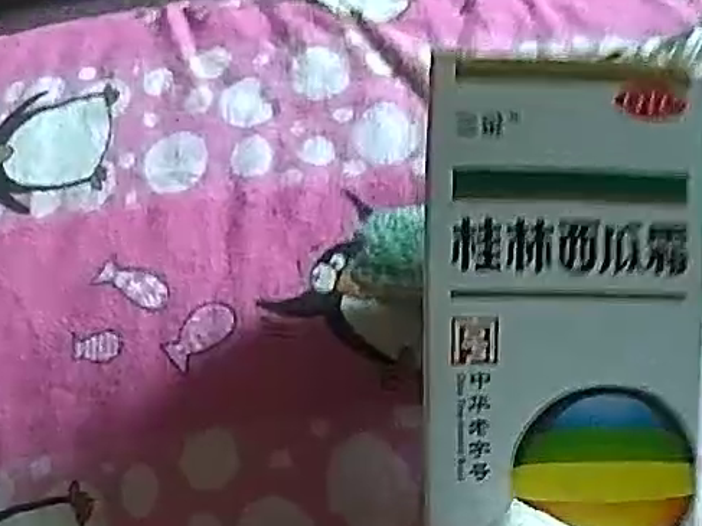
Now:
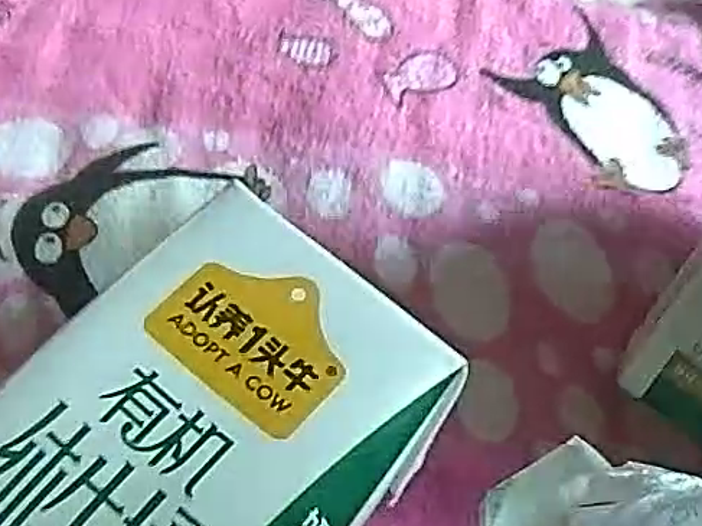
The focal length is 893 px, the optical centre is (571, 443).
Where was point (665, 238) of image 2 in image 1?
hidden
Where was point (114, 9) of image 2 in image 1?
out of view
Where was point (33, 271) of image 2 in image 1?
out of view
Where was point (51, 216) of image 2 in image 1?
out of view
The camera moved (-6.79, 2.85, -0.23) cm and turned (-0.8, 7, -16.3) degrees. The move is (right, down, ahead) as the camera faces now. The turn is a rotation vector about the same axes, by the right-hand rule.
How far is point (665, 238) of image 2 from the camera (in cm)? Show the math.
Match in image 1: hidden, so can't triangulate
Depth ≈ 20.3 cm
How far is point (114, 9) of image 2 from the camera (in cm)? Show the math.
Match in image 1: out of view, so can't triangulate
Depth ≈ 16.9 cm
